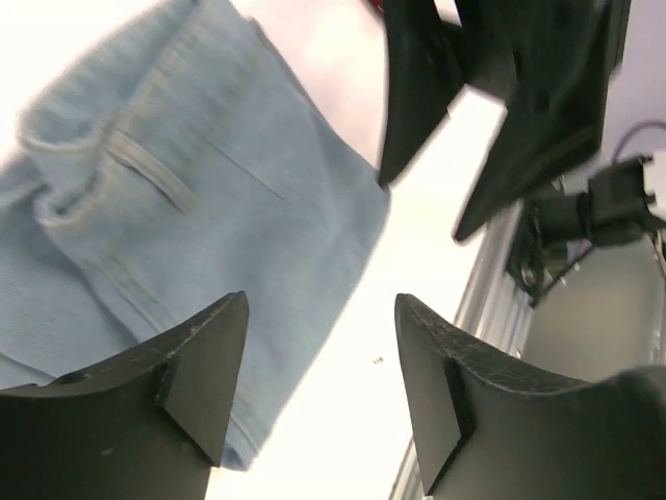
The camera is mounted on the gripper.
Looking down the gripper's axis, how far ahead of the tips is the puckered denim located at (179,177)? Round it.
roughly 4 inches
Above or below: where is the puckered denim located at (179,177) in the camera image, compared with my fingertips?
above
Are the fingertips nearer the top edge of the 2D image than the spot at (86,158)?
no
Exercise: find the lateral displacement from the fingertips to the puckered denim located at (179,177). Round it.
left 3 inches
